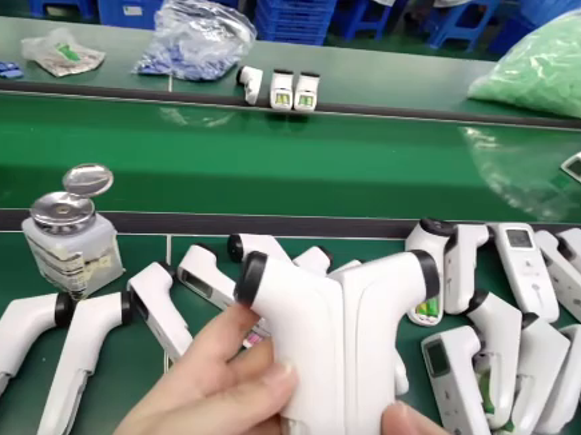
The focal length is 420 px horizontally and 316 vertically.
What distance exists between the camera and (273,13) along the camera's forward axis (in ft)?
7.997

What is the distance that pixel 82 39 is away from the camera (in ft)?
2.433

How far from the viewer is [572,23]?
0.843m

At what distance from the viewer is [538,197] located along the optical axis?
3.469 ft

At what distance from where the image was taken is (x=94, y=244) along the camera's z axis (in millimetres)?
289

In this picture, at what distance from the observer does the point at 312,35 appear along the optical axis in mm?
2679

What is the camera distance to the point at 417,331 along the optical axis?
0.399 m

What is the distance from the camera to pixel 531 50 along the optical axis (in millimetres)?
847
